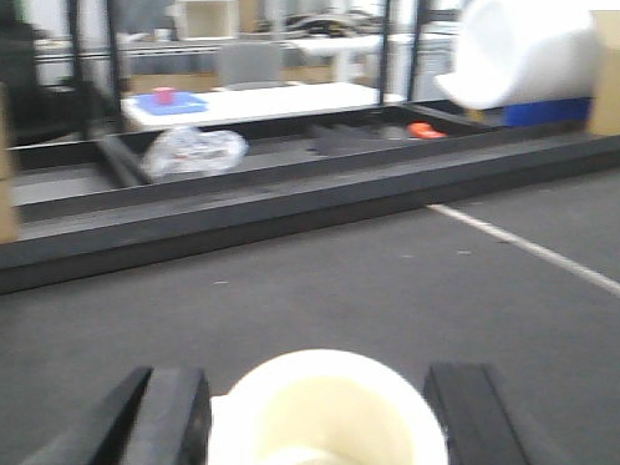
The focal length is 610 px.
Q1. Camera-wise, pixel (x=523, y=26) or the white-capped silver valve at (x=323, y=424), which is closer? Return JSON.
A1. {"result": "white-capped silver valve at (x=323, y=424)"}

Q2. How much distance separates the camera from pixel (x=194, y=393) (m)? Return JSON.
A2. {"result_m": 0.11}

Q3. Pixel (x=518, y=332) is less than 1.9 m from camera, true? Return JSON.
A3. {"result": true}

